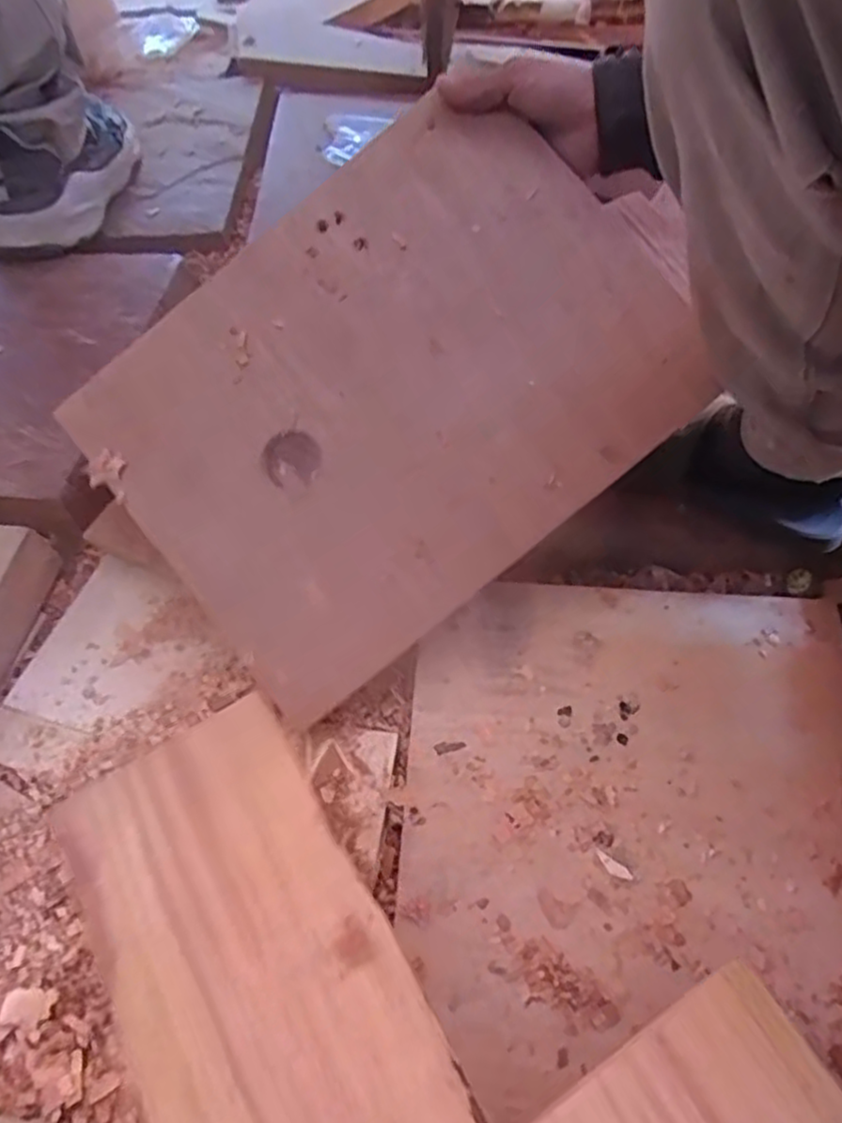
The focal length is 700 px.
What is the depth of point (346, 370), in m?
0.491
